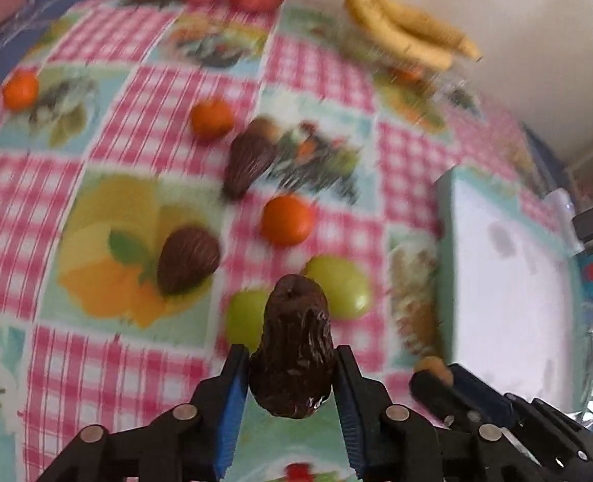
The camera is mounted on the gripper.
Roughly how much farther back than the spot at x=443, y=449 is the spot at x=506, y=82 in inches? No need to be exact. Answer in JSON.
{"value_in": 16}
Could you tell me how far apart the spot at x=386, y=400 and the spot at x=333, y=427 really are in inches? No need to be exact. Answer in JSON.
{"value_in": 5}
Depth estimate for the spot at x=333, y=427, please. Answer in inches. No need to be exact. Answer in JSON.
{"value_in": 7}
